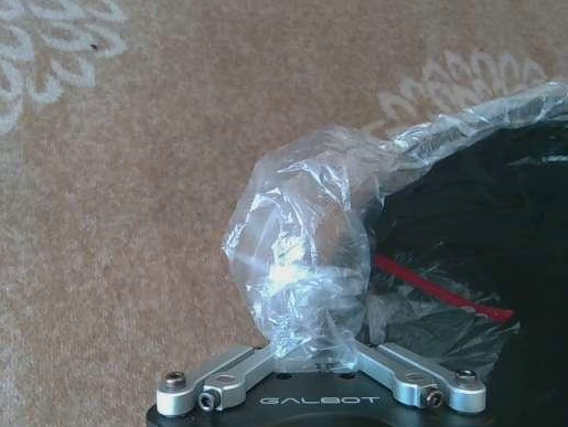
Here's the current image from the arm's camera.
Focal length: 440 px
- Is the surface at (x=21, y=103) or is the surface at (x=257, y=83) the farther one from the camera?
- the surface at (x=257, y=83)
- Range to the surface at (x=47, y=164)? Round it.
- around 45 cm
- Estimate the camera's range to the surface at (x=408, y=109). Round it.
- around 57 cm
- What's the camera's distance to the surface at (x=122, y=70)? Round it.
- around 51 cm
- Looking at this photo, what's the depth of the surface at (x=149, y=22)? Round it.
- around 54 cm
- What distance is the surface at (x=87, y=11) from the camera at? Round it.
- around 53 cm
- How far is the surface at (x=21, y=103) from the surface at (x=257, y=83)? Round it.
- around 26 cm
